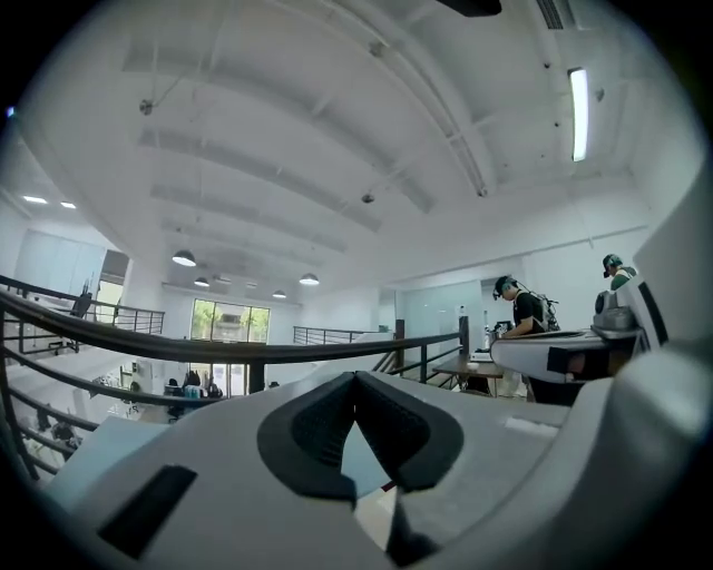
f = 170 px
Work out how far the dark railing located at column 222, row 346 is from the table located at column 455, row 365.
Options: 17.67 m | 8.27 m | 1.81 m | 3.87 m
1.81 m
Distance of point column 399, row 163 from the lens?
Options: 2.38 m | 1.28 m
2.38 m
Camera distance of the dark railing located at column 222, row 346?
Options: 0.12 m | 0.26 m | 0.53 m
0.53 m
